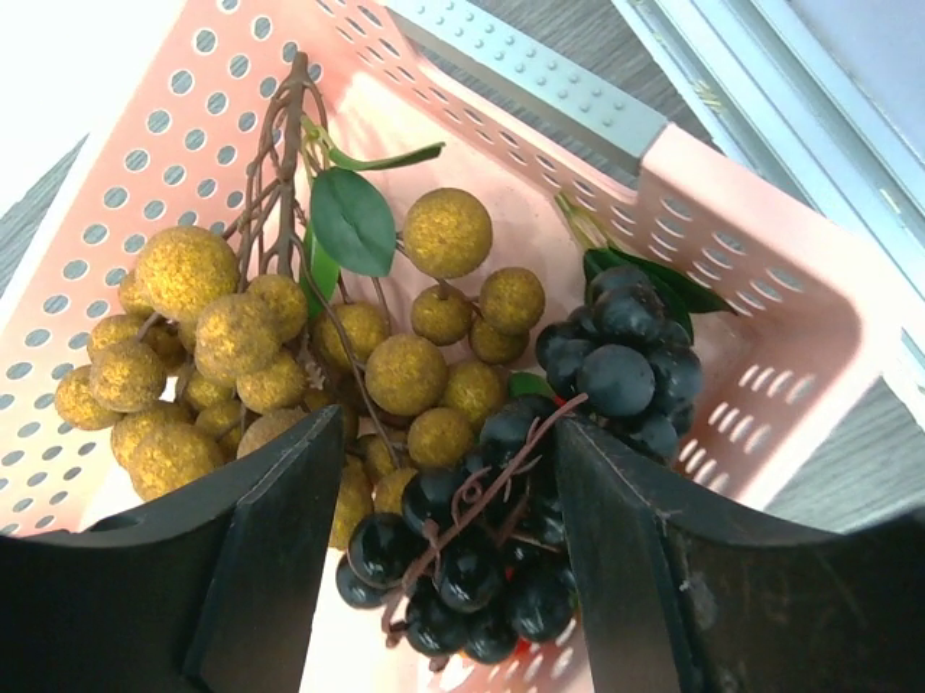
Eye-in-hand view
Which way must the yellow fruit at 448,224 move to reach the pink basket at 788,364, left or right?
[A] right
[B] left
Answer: A
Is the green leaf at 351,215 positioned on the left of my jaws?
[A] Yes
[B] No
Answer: A
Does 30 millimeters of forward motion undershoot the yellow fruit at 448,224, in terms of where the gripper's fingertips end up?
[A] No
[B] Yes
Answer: B
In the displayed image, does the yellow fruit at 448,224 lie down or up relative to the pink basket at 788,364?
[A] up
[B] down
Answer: A
